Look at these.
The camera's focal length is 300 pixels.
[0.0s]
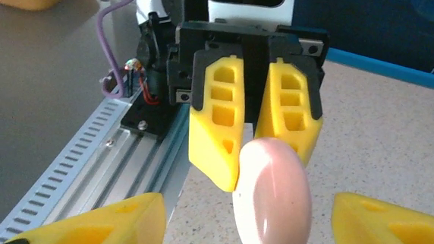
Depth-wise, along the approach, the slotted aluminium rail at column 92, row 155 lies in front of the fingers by 10.1 inches.
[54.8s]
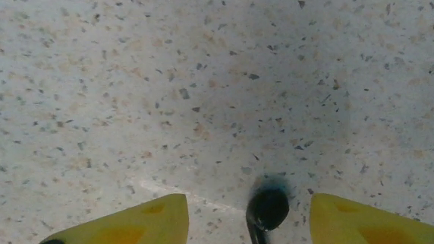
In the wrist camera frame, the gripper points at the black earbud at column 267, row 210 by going down.
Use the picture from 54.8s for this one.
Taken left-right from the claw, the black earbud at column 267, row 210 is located 0.3 inches right.
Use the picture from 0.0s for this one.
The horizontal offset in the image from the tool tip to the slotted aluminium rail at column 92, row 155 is 8.2 inches left.
